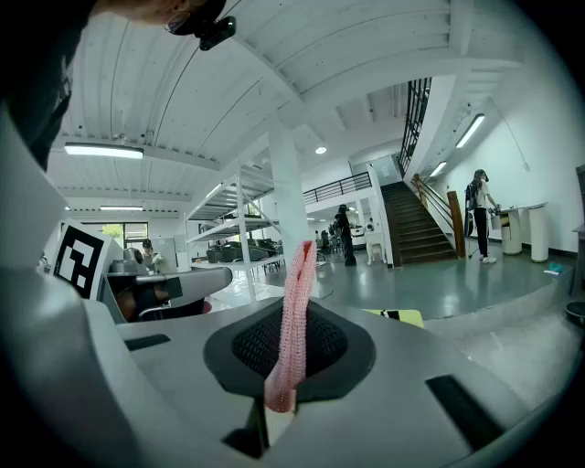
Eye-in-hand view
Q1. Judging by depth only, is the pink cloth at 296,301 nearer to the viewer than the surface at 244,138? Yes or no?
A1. Yes.

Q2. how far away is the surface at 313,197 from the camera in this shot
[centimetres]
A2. The depth is 673.5 centimetres.

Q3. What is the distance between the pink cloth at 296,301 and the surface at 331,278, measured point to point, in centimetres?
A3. 270.9 centimetres or so.

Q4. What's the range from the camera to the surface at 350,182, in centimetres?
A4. Depth: 565.8 centimetres.

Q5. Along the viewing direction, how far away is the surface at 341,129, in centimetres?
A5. Depth: 423.5 centimetres.

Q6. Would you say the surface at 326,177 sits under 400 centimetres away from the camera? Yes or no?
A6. No.

